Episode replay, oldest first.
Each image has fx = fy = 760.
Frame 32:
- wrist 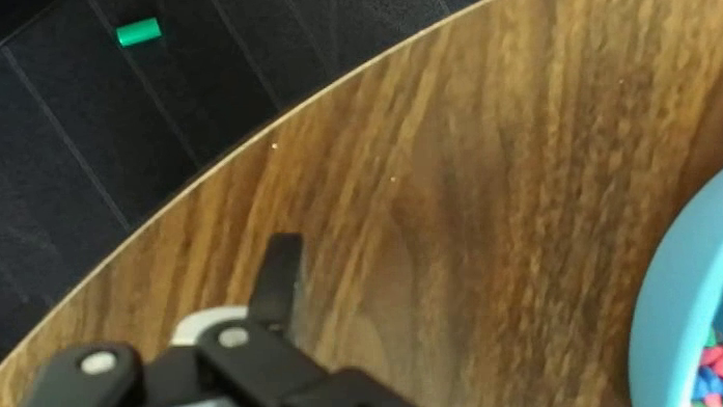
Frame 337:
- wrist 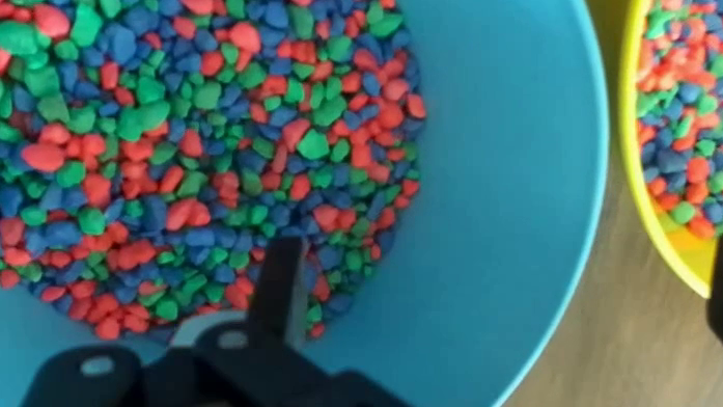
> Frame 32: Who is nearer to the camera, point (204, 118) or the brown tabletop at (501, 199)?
brown tabletop at (501, 199)
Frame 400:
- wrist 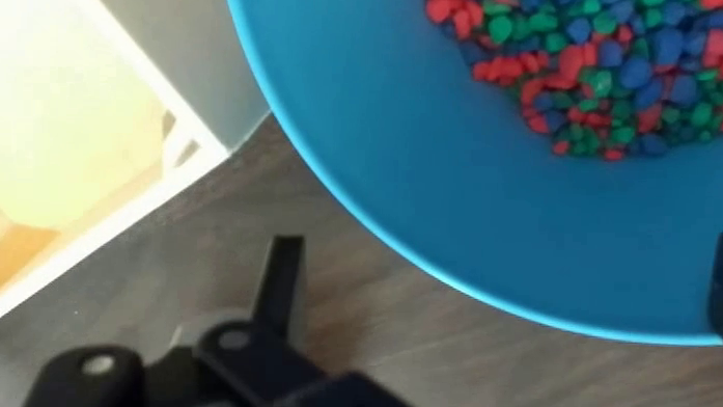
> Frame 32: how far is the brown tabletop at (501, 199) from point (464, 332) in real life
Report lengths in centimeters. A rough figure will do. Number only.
4
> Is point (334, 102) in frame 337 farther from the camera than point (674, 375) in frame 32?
Yes.
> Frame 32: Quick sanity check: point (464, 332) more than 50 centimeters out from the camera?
No.
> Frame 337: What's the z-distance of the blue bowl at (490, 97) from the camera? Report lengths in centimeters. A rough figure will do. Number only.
20
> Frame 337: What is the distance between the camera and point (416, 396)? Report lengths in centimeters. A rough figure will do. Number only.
21
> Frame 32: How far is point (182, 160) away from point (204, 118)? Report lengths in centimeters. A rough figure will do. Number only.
7
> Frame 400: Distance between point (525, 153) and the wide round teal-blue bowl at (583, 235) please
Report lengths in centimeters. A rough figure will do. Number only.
3
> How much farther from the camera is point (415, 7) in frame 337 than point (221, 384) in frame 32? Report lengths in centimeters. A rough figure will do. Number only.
9
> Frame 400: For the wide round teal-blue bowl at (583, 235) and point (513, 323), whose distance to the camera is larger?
point (513, 323)
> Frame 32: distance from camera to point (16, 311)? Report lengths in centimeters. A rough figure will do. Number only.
120
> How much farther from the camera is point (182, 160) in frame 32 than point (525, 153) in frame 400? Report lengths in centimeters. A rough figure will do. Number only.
100
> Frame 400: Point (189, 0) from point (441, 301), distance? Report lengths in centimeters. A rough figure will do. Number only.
13
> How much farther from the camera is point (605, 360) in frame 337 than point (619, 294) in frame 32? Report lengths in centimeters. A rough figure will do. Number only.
10
